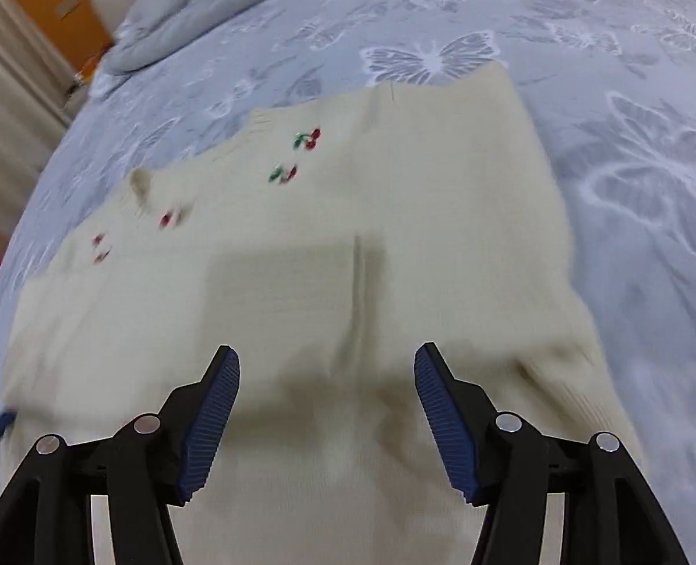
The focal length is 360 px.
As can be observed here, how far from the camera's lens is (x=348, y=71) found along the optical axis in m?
0.296

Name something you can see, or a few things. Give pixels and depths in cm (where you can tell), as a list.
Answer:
- bed (644,117)
- cream knit cardigan (324,245): 19.2 cm

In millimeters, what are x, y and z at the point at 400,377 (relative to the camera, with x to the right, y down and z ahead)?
(22, 39, 145)

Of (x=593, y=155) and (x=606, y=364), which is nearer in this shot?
(x=606, y=364)

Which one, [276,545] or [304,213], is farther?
[304,213]

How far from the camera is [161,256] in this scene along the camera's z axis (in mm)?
240

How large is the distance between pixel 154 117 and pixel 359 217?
1.386 feet

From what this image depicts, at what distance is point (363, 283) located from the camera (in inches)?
6.79

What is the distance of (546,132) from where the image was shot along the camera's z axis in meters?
0.189

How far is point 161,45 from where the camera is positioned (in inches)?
24.10

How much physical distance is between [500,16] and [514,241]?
0.952 feet

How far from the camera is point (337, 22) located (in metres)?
0.377

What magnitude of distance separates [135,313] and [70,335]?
9.0 cm

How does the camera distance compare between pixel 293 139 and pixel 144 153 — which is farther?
pixel 144 153

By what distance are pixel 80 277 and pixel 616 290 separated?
400 mm

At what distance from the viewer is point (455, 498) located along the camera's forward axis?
0.379 feet

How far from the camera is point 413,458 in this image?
0.423 feet

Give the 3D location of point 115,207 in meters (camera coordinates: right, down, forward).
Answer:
(-0.241, -0.076, 0.314)
